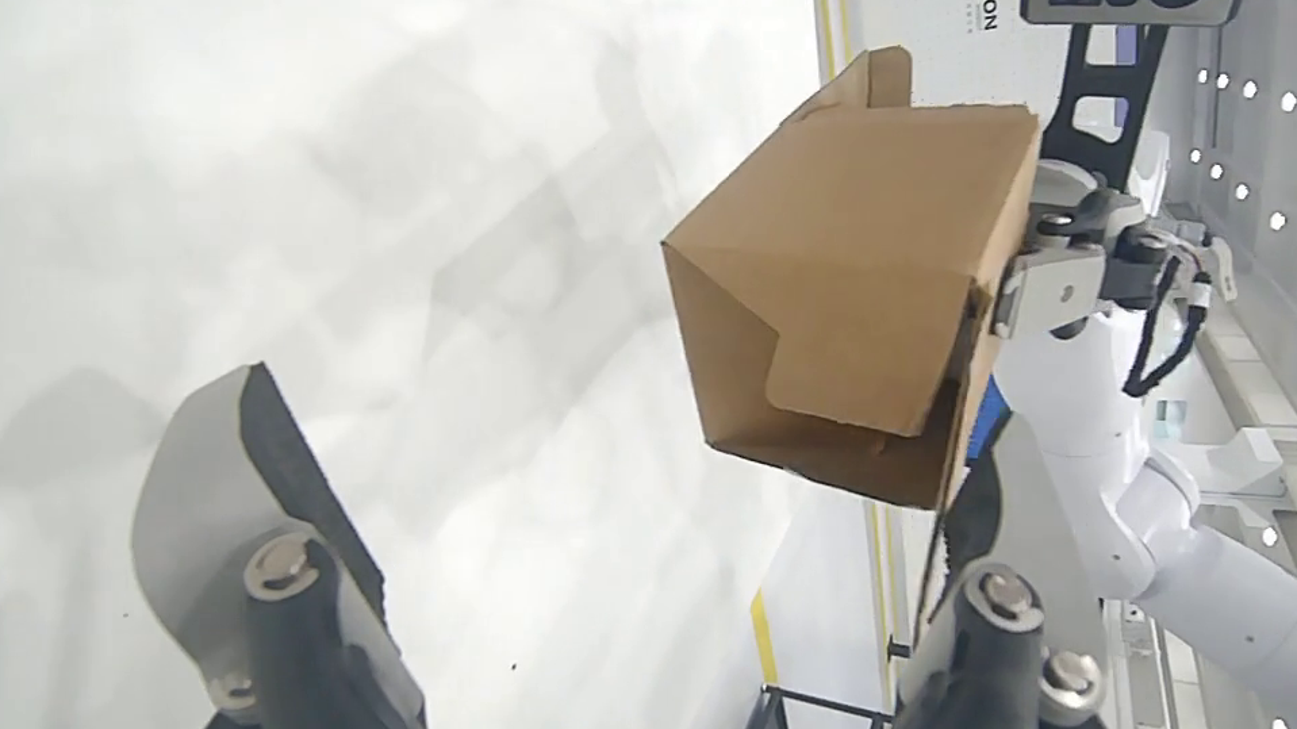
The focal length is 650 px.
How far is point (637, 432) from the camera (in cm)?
36.9
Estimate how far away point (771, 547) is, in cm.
59.6
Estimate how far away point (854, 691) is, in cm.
324.5
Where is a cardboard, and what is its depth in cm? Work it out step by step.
Position in the image: (837, 277)
Edges: (689, 212), (993, 307)
Apparent size = √((993 - 689)² + (307 - 212)²) = 318 px
Real size ≈ 8.3 cm
Distance = focal length · real size / apparent size = 650 · 8.3 / 318 = 17.0 cm
